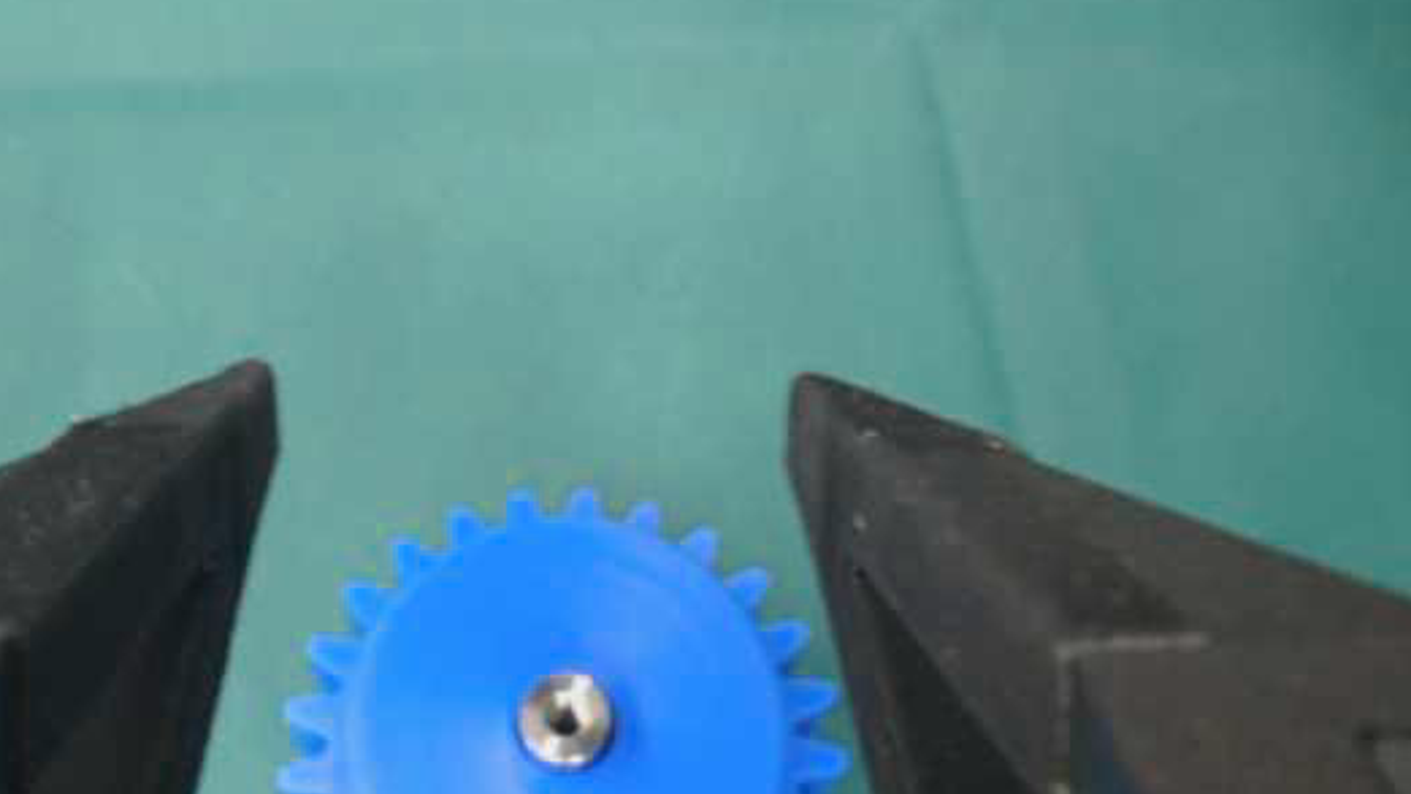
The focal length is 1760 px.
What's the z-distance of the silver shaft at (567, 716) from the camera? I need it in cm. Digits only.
23
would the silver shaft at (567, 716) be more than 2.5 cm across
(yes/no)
No.
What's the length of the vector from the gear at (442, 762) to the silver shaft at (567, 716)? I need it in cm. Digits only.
2
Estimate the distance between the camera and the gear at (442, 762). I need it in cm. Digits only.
23
